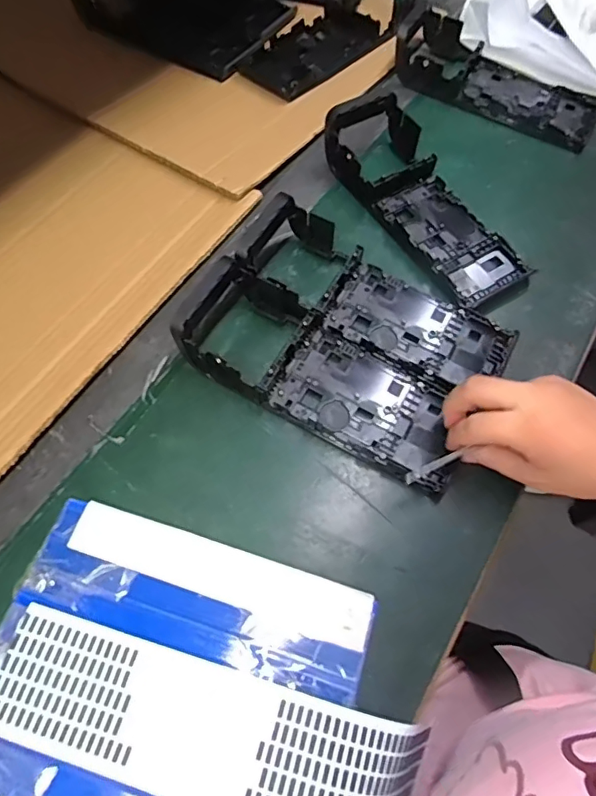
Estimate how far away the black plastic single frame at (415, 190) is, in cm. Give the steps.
Edges: (341, 104), (498, 306)
Physical span ≈ 21.8 cm
Span in pixels = √((498 − 341)² + (306 − 104)²) = 256 px
Focal length ≈ 520 px
Depth = focal length × physical span / span in pixels = 520 × 21.8 / 256 = 44.3 cm
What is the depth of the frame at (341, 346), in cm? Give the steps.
Edges: (188, 298), (444, 453)
Physical span ≈ 21.9 cm
Span in pixels = √((444 − 188)² + (453 − 298)²) = 299 px
Depth = focal length × physical span / span in pixels = 520 × 21.9 / 299 = 38.1 cm
